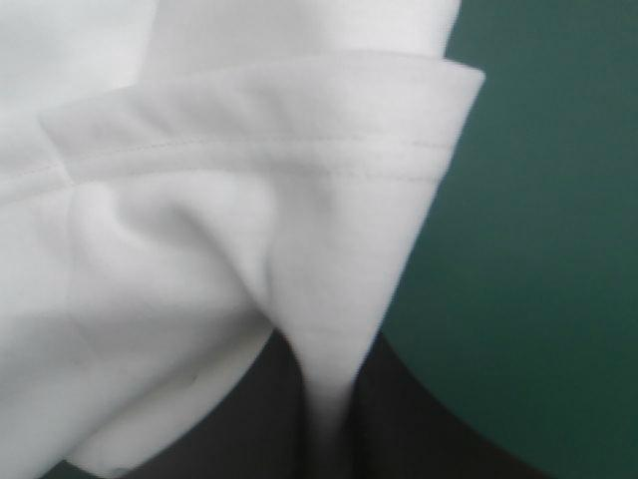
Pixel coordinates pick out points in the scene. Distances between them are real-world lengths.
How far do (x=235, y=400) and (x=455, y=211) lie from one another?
12.5 cm

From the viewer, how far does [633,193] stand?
0.181m

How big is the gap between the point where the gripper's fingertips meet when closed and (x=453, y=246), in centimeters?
8.1

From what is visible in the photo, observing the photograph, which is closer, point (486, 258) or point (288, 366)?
point (288, 366)

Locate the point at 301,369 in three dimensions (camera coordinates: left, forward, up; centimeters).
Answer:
(0.3, 9.1, -2.8)

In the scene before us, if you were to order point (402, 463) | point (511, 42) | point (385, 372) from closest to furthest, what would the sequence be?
point (402, 463)
point (385, 372)
point (511, 42)

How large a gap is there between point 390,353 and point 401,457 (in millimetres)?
32

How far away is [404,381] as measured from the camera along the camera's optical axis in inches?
3.37

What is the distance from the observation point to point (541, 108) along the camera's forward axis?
6.94 inches

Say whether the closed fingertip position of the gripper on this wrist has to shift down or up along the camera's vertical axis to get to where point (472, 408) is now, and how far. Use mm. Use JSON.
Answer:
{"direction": "down", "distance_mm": 40}

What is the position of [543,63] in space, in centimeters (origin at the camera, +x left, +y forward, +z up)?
(-7.9, 17.4, 5.4)

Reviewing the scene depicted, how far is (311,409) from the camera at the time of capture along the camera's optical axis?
0.098 meters

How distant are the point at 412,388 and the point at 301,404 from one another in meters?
0.019

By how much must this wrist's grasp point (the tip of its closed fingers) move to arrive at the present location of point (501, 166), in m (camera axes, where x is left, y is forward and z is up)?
(-0.065, 0.057, 0.050)

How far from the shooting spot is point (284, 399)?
0.080 meters

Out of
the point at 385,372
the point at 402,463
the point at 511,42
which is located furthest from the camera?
the point at 511,42

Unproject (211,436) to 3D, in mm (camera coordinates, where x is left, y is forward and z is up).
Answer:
(15, 69, -31)

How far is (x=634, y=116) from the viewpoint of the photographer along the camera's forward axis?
177mm

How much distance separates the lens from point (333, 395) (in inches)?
3.82

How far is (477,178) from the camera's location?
180mm

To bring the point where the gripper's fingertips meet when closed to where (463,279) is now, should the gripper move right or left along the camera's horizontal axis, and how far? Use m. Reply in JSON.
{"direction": "right", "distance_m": 0.053}

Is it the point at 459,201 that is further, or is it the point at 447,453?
the point at 459,201

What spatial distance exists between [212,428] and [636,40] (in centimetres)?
18.7

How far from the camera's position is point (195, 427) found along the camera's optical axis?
0.238ft

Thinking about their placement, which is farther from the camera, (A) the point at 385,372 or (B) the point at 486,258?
(B) the point at 486,258

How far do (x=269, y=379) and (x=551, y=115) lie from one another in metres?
0.144

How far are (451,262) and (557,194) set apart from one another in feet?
0.150
